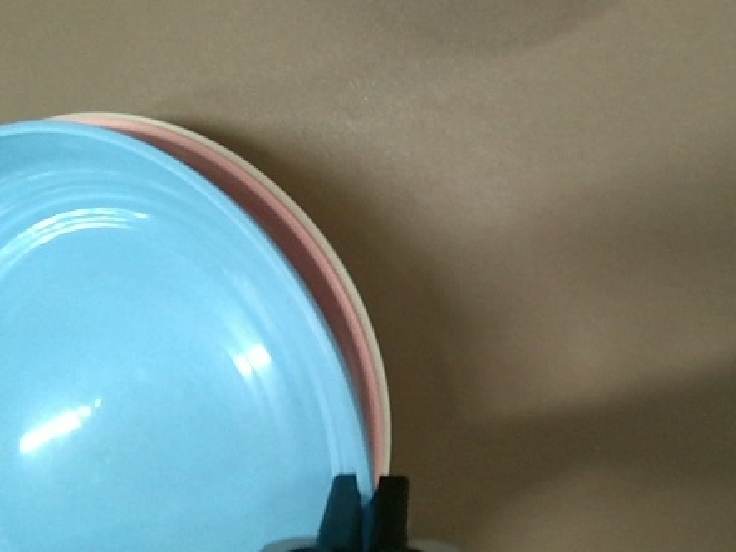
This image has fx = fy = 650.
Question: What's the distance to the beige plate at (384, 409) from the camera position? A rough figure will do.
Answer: Looks like 0.17 metres.

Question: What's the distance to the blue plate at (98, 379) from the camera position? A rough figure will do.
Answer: Looks like 0.17 metres.

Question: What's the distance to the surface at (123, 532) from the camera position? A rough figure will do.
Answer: Looks like 0.18 metres.

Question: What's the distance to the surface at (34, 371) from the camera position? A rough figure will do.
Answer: Looks like 0.18 metres.

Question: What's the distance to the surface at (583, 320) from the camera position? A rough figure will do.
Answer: Looks like 0.20 metres.

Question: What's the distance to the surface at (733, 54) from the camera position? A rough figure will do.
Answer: Looks like 0.18 metres.

